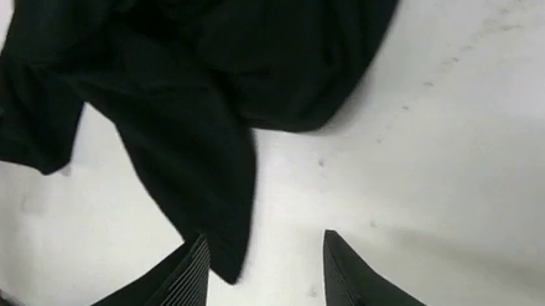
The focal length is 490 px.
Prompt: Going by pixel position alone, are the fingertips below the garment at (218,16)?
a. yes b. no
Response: a.

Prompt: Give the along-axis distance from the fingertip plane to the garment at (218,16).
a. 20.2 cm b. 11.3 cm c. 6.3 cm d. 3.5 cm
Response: b.

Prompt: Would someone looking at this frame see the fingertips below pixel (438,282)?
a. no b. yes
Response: a.

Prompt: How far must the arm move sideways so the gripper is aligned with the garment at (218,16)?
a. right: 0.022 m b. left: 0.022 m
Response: b.

